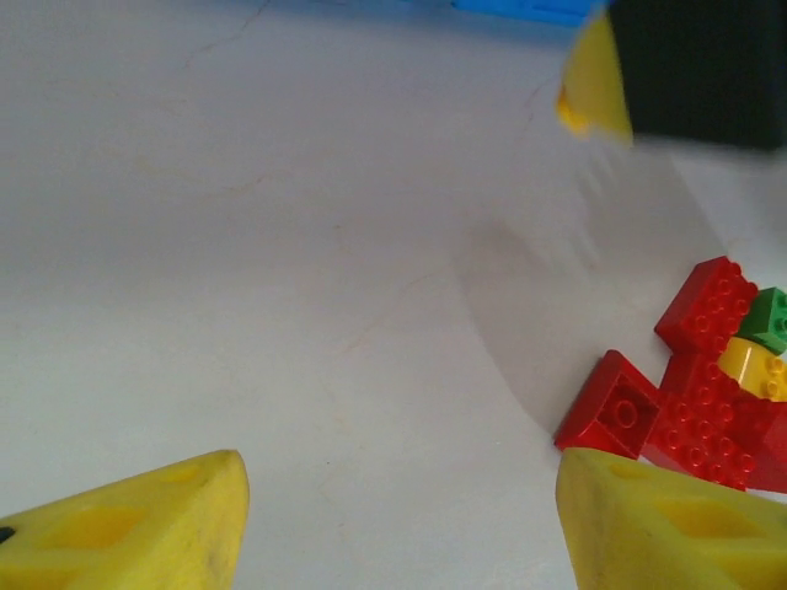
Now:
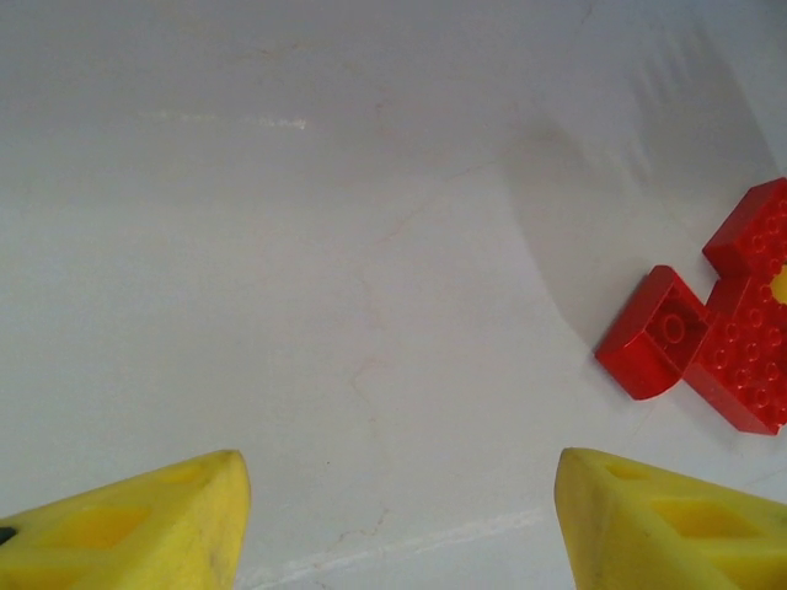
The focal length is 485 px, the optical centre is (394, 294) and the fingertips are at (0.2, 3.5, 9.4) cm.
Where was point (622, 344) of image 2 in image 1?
[578, 433]
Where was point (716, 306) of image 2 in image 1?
[668, 385]
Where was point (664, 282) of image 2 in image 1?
[615, 367]
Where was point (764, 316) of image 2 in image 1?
[713, 393]
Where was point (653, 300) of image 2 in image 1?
[606, 385]
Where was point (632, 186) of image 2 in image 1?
[581, 274]
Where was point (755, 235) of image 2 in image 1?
[699, 315]
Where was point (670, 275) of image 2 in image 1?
[620, 361]
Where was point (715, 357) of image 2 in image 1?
[668, 437]
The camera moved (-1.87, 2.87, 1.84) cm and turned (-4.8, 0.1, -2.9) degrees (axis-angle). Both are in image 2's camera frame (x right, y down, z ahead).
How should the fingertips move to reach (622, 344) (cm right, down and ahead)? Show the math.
Match in image 1: (578, 433)
Lens distortion: small
Corrected for the turn = (578, 433) rotated by (4.8, -0.1, 2.9) degrees = (567, 399)
Disparity in x = 567 - 622 = -55 px
Pixels from centre = 567 - 394 = 173 px
Depth = (focal length · move right - pixels from centre · move ahead) / disparity = (485 · (-1.87) - 173 · 1.84) / (-55) = (-906.95 - 318.32) / (-55) = -1225.27 / (-55) = 22.3 cm
Right of the camera = (x - centre x) · depth / focal length = (622 - 394) · 22.3 / 485 = 10.5 cm
Down from the camera = (y - centre y) · depth / focal length = (344 - 294) · 22.3 / 485 = 2.3 cm
From the fingertips = (right, down, depth) - fingertips = (10.5, 2.3, 22.3) - (0.2, 3.5, 9.4) = (10.3, -1.2, 12.9) cm
If I closed now, would that point be between the fingertips? no
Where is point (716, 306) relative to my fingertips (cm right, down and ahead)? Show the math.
Match in image 1: (668, 385)
Lens distortion: small
Corrected for the turn = (668, 385) rotated by (4.8, -0.1, 2.9) degrees = (659, 357)
Disparity in x = 659 - 716 = -57 px
Pixels from centre = 659 - 394 = 265 px
Depth = (focal length · move right - pixels from centre · move ahead) / disparity = (485 · (-1.87) - 265 · 1.84) / (-57) = (-906.95 - 487.6) / (-57) = -1394.55 / (-57) = 24.5 cm
Right of the camera ≈ 16.4 cm
Down from the camera ≈ 0.6 cm
From the fingertips = (right, down, depth) - fingertips = (16.4, 0.6, 24.5) - (0.2, 3.5, 9.4) = (16.2, -2.9, 15.1) cm
If I closed now, would that point be between the fingertips? no
